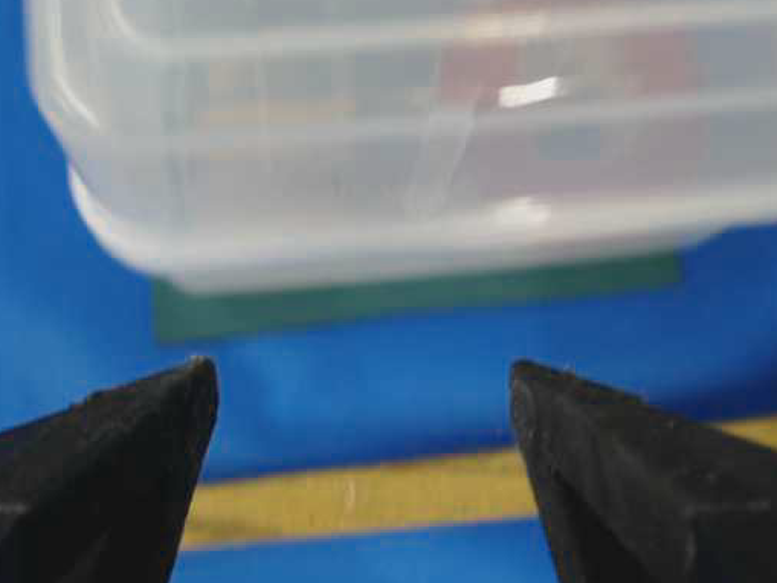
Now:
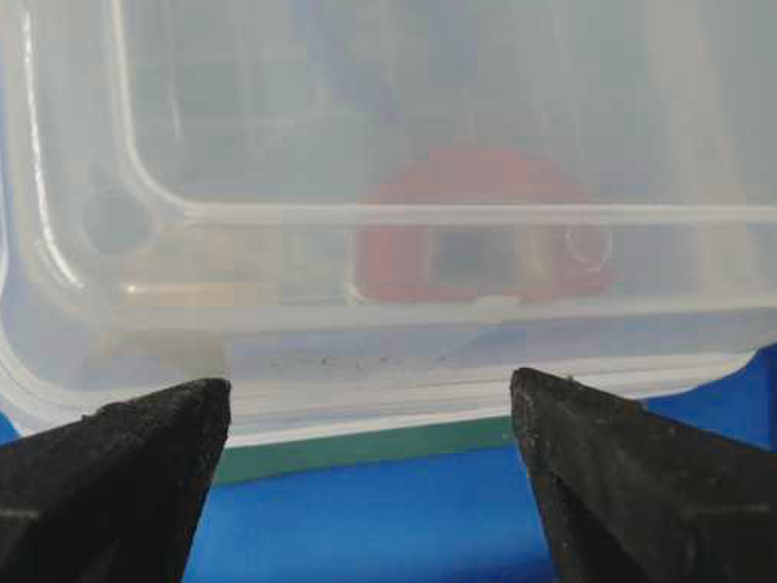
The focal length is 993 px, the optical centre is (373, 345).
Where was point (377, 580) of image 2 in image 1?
[459, 422]
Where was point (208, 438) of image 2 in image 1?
on the gripper
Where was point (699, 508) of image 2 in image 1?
on the gripper
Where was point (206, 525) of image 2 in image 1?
[282, 363]
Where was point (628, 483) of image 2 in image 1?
on the gripper
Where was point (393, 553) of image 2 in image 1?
[476, 395]
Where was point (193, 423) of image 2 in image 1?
on the gripper
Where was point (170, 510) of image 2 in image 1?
on the gripper
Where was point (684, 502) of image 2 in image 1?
on the gripper
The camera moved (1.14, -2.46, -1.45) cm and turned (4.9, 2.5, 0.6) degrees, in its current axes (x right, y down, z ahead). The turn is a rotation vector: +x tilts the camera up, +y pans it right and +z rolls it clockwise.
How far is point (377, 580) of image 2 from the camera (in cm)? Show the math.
Match in image 1: (459, 422)
Lens distortion: small
With the camera's turn undone = (459, 422) rotated by (-4.9, -2.5, -0.6) degrees = (417, 507)
Shift in y = 507 - 580 = -73 px
Pixels from centre = 507 - 345 = 162 px
Depth = (focal length * move down - pixels from centre * move ahead) / shift = (993 * (-2.46) - 162 * (-1.45)) / (-73) = (-2442.78 - (-234.9)) / (-73) = -2207.88 / (-73) = 30.2 cm
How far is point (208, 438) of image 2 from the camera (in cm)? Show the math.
Match in image 1: it moves with the camera, so can't triangulate
Depth ≈ 14.2 cm
